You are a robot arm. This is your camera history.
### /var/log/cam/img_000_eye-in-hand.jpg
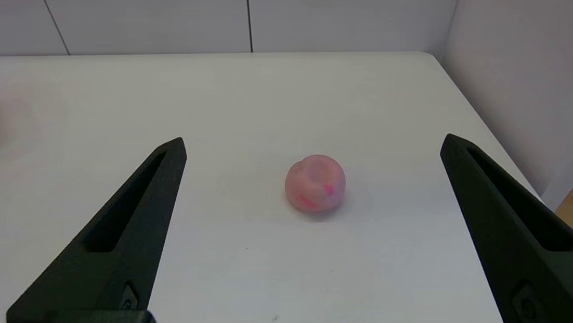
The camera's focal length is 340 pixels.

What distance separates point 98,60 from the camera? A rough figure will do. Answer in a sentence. Point 98,60 has a depth from the camera of 716 millimetres.
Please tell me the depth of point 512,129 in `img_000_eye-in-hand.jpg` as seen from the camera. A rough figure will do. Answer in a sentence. Point 512,129 in `img_000_eye-in-hand.jpg` has a depth from the camera of 483 millimetres.
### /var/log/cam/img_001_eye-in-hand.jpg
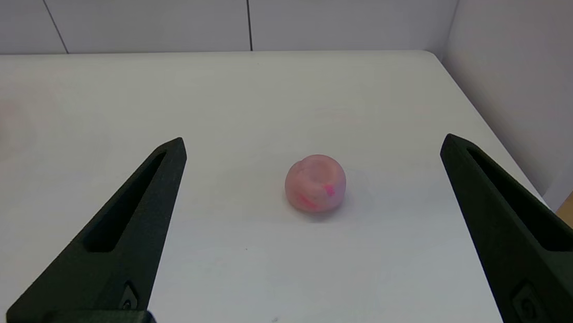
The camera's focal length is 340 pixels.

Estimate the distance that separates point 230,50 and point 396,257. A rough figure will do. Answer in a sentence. Point 230,50 and point 396,257 are 559 millimetres apart.
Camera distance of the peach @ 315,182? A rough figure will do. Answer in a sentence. The camera depth at the peach @ 315,182 is 339 millimetres.
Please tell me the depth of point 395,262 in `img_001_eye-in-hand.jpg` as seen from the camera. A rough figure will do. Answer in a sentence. The camera is separated from point 395,262 in `img_001_eye-in-hand.jpg` by 320 millimetres.
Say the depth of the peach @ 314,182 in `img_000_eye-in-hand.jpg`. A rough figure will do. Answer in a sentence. From the lens, the peach @ 314,182 in `img_000_eye-in-hand.jpg` is about 339 millimetres away.
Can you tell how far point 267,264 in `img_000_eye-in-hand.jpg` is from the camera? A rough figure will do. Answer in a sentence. The camera sees point 267,264 in `img_000_eye-in-hand.jpg` at a depth of 323 millimetres.
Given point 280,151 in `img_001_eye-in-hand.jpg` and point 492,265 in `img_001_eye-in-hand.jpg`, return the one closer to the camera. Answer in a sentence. Looking at point 280,151 in `img_001_eye-in-hand.jpg` and point 492,265 in `img_001_eye-in-hand.jpg`, what sits nearer the lens is point 492,265 in `img_001_eye-in-hand.jpg`.
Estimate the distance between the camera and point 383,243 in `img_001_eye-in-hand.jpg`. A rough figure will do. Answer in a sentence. The image puts point 383,243 in `img_001_eye-in-hand.jpg` at a depth of 337 millimetres.
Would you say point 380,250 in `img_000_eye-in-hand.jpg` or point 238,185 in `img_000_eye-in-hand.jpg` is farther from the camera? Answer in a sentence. Comparing point 238,185 in `img_000_eye-in-hand.jpg` and point 380,250 in `img_000_eye-in-hand.jpg`, the more distant object is point 238,185 in `img_000_eye-in-hand.jpg`.
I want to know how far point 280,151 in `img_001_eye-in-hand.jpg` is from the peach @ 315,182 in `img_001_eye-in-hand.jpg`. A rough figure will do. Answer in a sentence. The real-world distance between point 280,151 in `img_001_eye-in-hand.jpg` and the peach @ 315,182 in `img_001_eye-in-hand.jpg` is approximately 126 millimetres.
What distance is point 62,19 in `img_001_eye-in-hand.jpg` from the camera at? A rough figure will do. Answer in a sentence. The camera sees point 62,19 in `img_001_eye-in-hand.jpg` at a depth of 685 millimetres.
